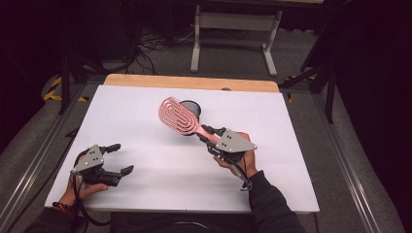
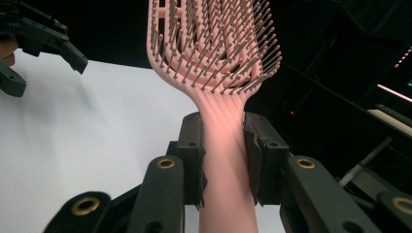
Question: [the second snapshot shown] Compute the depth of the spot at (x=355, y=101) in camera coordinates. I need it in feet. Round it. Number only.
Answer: 4

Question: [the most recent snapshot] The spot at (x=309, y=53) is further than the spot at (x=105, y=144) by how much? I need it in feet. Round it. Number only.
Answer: 4

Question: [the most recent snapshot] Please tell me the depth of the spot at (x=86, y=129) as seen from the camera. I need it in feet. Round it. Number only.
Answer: 1

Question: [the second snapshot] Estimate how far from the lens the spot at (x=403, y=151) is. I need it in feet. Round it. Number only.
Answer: 4

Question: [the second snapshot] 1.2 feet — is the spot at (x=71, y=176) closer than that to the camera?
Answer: yes

